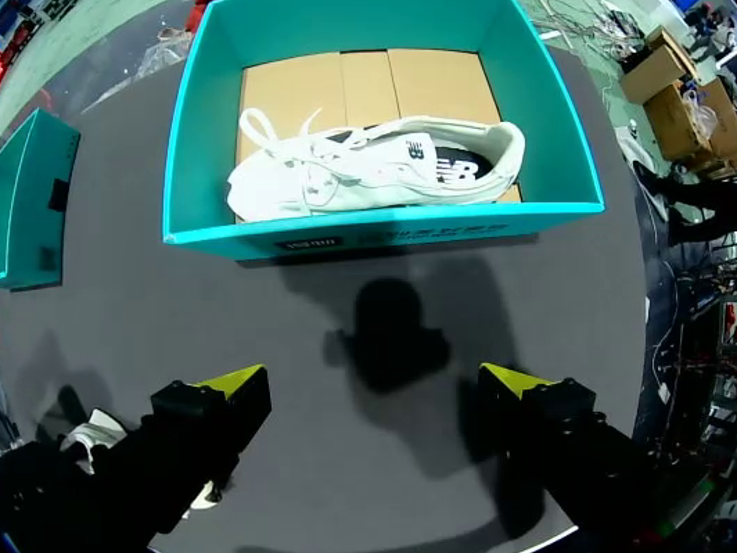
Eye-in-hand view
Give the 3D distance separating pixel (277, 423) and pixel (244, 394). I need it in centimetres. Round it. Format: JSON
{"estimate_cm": 27}
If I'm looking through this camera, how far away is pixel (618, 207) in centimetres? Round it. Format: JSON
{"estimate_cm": 34}
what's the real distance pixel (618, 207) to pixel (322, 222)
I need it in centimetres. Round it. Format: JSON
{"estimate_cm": 47}
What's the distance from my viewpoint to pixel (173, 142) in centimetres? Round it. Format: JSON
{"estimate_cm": 18}
